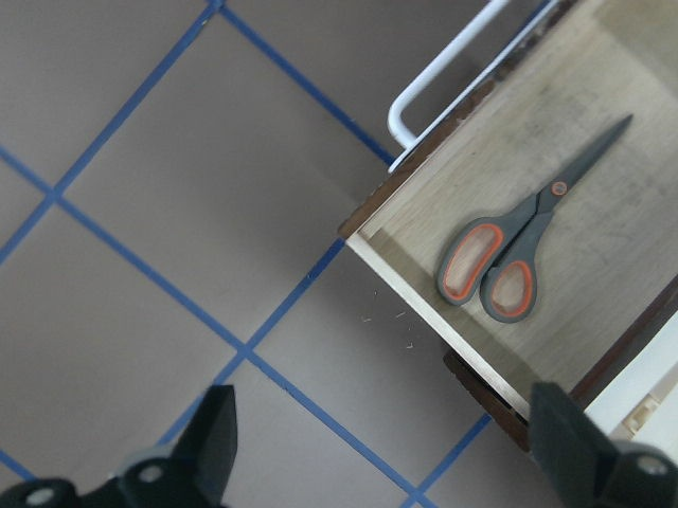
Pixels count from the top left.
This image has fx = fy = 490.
Which has more distance from the camera: the point at (4, 167) or the point at (462, 351)?
point at (4, 167)

So how far away from us is the point at (350, 256) in this picture in m? Leave out the unit.
0.490

Quick one: depth of the point at (376, 55) in m? Leave out the unit.
0.484

depth from camera for the point at (337, 389)
Report lengths in m. Leave out the unit.
0.492

Depth reading at the point at (260, 103) in m? Leave out the unit.
0.479

Are the camera and the point at (87, 88) separated by more than 0.7 metres? Answer yes or no.
No.

